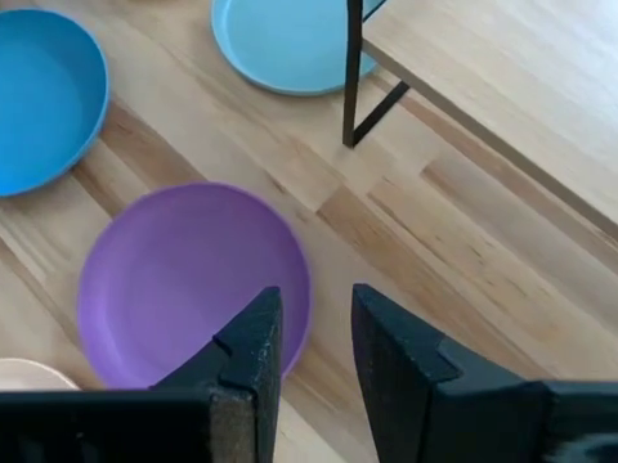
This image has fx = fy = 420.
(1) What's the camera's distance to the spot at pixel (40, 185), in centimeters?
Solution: The camera is 35.9 cm from the spot at pixel (40, 185).
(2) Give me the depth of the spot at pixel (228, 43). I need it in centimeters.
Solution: Somewhere near 41.6 cm.
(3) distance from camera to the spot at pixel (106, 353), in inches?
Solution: I'd estimate 13.2 in.
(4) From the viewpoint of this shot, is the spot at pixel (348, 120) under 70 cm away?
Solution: Yes.
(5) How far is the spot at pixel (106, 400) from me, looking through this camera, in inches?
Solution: I'd say 1.3 in.
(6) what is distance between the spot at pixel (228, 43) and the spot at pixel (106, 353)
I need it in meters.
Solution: Somewhere around 0.316 m.
